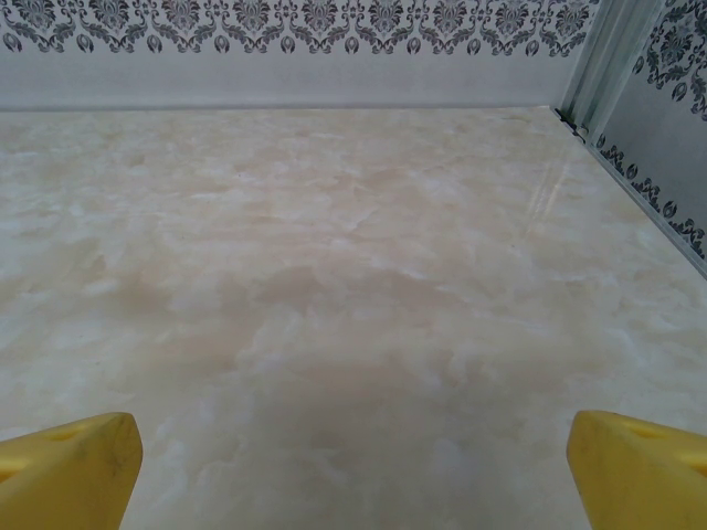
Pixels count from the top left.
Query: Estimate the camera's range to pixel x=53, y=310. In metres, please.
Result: 0.226m
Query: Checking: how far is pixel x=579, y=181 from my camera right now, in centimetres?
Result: 33.8cm
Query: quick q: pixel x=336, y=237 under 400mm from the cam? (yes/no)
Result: yes
